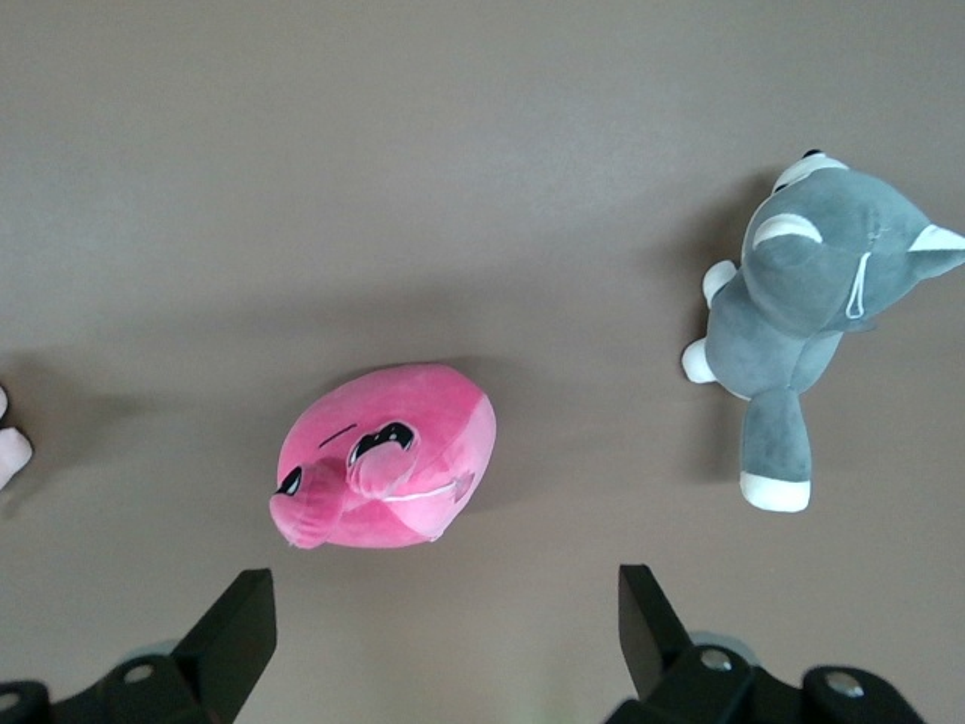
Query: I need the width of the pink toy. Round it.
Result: Maybe 16 cm.
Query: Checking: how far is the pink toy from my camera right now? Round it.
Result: About 36 cm from the camera.
